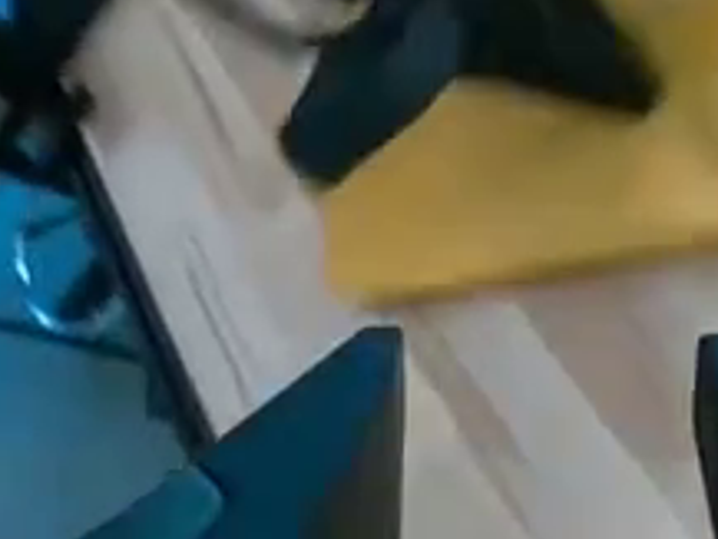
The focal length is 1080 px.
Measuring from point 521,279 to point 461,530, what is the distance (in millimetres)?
87

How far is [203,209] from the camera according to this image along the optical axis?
530mm

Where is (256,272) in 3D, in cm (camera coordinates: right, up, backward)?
(-4.4, -0.1, -48.5)

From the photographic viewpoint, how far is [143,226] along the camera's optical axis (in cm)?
56.6

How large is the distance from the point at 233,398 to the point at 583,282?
0.188 m

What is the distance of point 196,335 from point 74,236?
0.479ft

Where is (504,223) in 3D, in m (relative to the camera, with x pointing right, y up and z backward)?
(0.052, 0.017, -0.376)

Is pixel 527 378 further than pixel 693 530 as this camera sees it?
Yes

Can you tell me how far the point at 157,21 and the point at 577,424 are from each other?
0.376 m

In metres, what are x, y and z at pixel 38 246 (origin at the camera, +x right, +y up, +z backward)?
(-0.186, 0.015, -0.648)

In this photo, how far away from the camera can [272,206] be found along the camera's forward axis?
0.489 metres

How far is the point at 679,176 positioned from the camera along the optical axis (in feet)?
1.075

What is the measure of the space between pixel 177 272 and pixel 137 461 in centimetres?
9.1

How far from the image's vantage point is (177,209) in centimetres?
54.7

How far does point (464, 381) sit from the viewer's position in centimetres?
37.8

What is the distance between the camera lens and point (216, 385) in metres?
0.489

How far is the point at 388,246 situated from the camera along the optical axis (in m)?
0.418

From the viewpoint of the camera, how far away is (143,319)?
54.6 centimetres

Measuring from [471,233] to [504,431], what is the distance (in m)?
0.073
